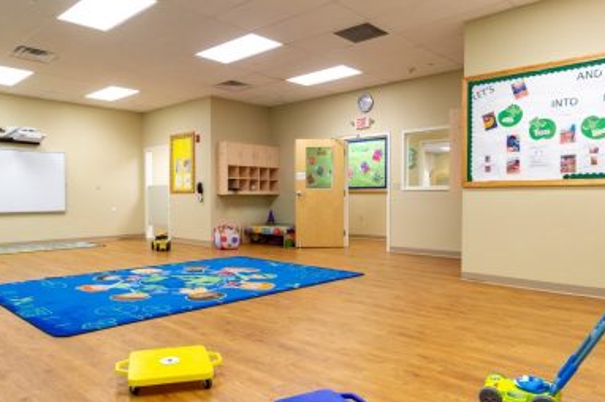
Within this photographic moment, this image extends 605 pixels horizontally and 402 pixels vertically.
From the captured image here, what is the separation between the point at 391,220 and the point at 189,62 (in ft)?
13.6

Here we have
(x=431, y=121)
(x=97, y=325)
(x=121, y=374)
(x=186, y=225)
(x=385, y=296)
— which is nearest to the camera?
(x=121, y=374)

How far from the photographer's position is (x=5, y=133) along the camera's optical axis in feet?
25.5

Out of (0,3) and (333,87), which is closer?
(0,3)

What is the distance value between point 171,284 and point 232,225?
4.05 m

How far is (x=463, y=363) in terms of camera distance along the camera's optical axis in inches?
99.7

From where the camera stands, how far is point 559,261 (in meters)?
4.48

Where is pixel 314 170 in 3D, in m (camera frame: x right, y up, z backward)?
(0.20, 0.56, -8.17)

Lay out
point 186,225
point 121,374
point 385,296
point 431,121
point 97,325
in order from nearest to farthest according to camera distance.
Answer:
point 121,374 → point 97,325 → point 385,296 → point 431,121 → point 186,225

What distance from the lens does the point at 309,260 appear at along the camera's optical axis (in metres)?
6.51

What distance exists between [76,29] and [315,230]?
4858mm

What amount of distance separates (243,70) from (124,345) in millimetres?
5040

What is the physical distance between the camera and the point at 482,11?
4.84 m

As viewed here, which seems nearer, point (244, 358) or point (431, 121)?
point (244, 358)

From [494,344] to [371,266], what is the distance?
10.3 ft

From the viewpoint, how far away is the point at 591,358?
8.68 ft

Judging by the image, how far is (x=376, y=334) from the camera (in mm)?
3043

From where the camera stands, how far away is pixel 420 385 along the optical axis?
7.31ft

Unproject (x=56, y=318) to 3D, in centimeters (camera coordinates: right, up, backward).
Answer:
(-190, -91, -323)

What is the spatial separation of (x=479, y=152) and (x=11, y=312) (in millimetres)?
4825

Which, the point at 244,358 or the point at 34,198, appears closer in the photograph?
the point at 244,358

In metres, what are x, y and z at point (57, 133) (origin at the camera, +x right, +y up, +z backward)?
(-4.95, 1.35, -8.59)

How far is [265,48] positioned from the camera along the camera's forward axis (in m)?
5.89
